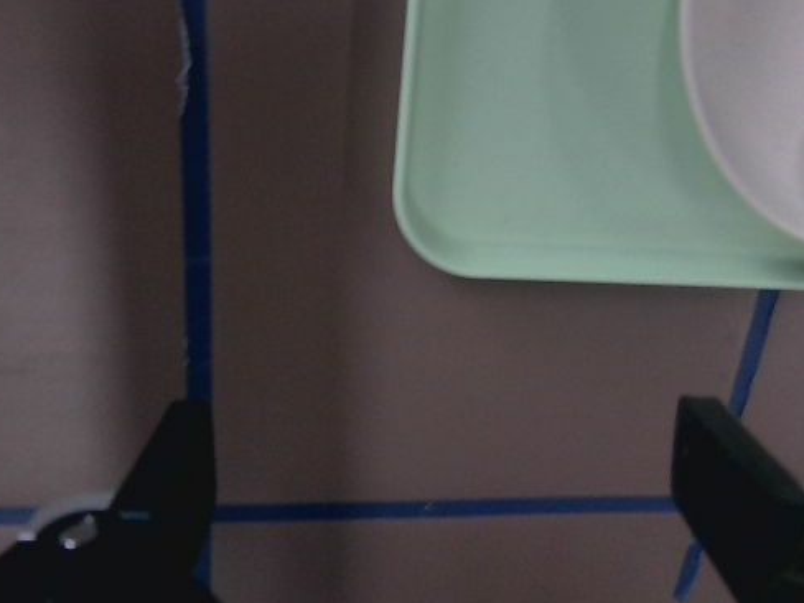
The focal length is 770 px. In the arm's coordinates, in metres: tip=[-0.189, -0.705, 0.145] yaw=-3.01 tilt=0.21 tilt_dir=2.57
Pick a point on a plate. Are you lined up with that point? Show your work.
Plate: pixel (768, 55)
Going straight down, the gripper lands at: (364, 212)
Gap right in the image ≈ 0.154 m
Gap up in the image ≈ 0.053 m
Image right, in the arm's axes = (cos(yaw), sin(yaw)) = (cos(-3.01), sin(-3.01)) = (-0.991, -0.131)
Image up, in the arm's axes = (-sin(yaw), cos(yaw)) = (0.131, -0.991)
Move = gap right × image right + gap up × image up = 0.154 × (-0.991, -0.131) + 0.053 × (0.131, -0.991) = (-0.146, -0.073) m
Goal = tip + move = (-0.189, -0.705) + (-0.146, -0.073) = (-0.335, -0.778) m
Distance to move = √((-0.146)² + (-0.073)²) = 0.163 m
Lined up (within 0.02 m)? 0.163 ≥ 0.02, so no
